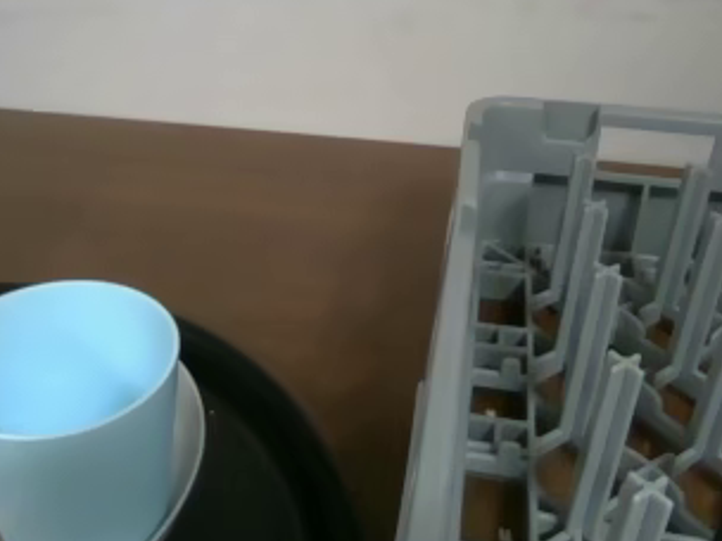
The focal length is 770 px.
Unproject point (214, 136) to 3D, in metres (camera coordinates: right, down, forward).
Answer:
(-0.121, -0.111, 0.627)

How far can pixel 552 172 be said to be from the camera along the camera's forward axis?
434 mm

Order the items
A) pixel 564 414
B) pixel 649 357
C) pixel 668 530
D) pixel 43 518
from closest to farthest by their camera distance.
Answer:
pixel 43 518, pixel 668 530, pixel 564 414, pixel 649 357

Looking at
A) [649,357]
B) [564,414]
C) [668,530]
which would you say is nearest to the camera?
[668,530]

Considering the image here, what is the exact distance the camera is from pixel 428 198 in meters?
0.547

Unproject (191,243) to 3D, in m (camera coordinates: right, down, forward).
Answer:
(-0.108, -0.018, 0.486)

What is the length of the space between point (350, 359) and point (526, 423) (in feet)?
0.337

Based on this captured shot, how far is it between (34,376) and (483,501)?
176 mm

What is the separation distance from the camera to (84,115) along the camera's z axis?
659 mm

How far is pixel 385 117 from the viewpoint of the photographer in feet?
2.036

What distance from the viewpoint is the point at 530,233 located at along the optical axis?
451 mm

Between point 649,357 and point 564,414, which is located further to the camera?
point 649,357

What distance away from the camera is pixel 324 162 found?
23.32 inches

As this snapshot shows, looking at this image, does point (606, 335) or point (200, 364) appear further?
point (200, 364)

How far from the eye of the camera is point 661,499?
0.196 m

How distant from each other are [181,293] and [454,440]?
0.879 ft

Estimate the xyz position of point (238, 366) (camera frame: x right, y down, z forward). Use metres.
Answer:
(-0.055, 0.043, 0.344)

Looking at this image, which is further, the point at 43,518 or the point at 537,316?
the point at 537,316

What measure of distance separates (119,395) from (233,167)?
12.84 inches

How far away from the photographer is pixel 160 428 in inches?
9.42

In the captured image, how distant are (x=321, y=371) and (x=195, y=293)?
0.330 feet

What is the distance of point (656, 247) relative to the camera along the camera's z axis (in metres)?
0.449

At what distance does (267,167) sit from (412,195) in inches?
4.52
